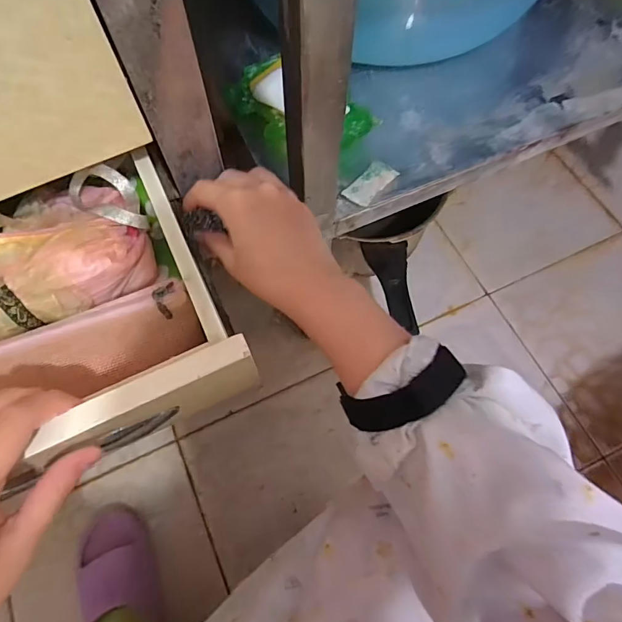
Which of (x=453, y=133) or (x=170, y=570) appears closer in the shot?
(x=453, y=133)

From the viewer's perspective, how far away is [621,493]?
27.18 inches

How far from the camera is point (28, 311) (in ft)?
0.95

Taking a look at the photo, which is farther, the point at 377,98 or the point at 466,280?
the point at 466,280

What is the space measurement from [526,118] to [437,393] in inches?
12.94

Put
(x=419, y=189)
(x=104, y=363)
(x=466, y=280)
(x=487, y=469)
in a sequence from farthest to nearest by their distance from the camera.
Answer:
(x=466, y=280) → (x=419, y=189) → (x=104, y=363) → (x=487, y=469)

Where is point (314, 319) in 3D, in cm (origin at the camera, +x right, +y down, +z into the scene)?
(0.1, 0.4, 28.2)

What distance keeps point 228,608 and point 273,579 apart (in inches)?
1.77

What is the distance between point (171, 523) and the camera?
0.67 m

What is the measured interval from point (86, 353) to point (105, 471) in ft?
1.59

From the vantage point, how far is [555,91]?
45.6cm

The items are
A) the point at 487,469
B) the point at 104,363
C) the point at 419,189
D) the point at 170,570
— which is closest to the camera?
the point at 487,469

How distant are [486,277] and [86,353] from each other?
71.0 cm

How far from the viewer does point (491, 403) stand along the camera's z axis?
0.916 ft

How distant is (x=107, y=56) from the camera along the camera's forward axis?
0.21 m

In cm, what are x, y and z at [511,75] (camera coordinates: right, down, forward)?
(21.2, -25.2, 47.0)

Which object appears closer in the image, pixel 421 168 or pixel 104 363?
pixel 104 363

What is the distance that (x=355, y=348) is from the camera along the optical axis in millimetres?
276

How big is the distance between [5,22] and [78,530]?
69.0 centimetres

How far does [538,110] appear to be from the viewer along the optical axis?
1.471 feet

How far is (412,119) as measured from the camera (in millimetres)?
452

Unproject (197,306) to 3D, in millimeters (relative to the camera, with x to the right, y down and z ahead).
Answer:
(-78, -4, 291)

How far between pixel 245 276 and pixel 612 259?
777 mm
